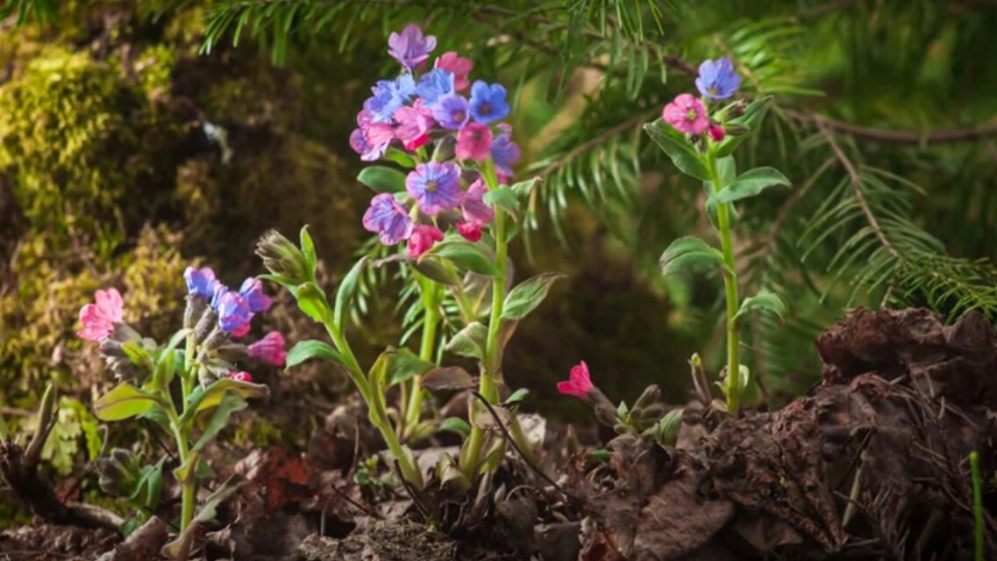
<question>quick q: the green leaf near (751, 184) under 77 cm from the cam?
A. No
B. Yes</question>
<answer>B</answer>
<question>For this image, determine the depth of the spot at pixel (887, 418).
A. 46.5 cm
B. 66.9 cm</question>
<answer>A</answer>
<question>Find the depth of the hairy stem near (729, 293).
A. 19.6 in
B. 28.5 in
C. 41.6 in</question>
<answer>A</answer>
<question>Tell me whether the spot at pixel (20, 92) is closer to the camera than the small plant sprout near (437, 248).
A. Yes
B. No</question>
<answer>B</answer>
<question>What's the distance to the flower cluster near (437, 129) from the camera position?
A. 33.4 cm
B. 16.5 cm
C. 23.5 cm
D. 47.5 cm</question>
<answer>D</answer>
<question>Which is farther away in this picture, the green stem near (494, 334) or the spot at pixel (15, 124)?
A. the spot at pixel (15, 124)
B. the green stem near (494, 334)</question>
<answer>A</answer>
